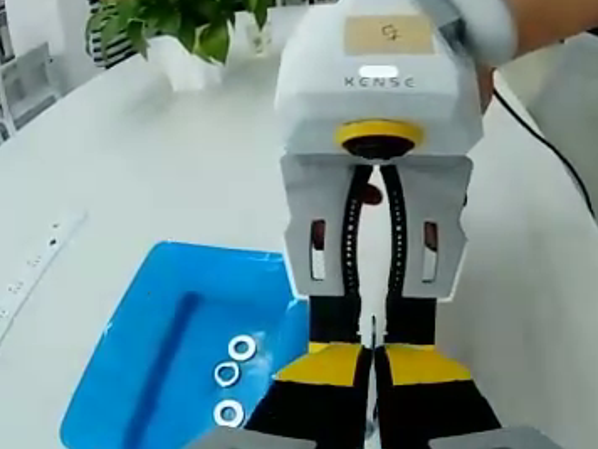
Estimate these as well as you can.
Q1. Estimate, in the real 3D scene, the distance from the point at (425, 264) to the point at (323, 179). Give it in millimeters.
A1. Roughly 59 millimeters

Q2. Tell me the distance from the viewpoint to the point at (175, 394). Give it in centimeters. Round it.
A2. Roughly 21 centimeters

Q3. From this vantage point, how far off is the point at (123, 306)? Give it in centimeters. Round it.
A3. Roughly 21 centimeters

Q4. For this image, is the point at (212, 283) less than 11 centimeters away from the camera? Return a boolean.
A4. False

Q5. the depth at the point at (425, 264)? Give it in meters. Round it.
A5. Roughly 0.15 meters

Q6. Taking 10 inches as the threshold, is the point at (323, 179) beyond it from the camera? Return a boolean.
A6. False

